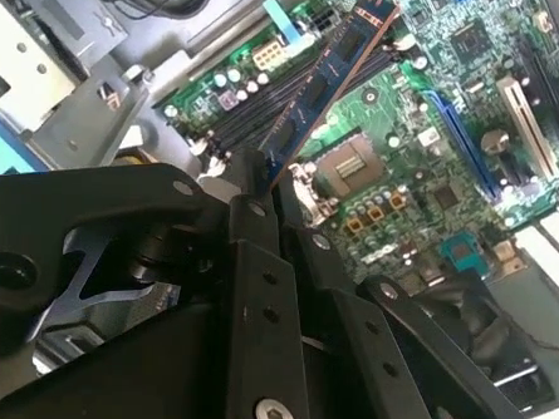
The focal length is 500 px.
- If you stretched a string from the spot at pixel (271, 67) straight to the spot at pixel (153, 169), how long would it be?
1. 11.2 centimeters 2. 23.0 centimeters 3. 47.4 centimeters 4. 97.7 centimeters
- 2. 23.0 centimeters
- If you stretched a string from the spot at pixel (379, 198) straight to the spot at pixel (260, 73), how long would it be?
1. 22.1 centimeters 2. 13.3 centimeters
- 2. 13.3 centimeters
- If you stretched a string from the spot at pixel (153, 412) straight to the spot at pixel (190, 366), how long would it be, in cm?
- 1.1 centimeters
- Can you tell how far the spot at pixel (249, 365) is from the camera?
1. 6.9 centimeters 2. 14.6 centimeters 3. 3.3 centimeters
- 1. 6.9 centimeters
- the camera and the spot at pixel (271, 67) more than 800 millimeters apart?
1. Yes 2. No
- 2. No
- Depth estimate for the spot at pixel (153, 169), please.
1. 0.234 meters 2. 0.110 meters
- 2. 0.110 meters
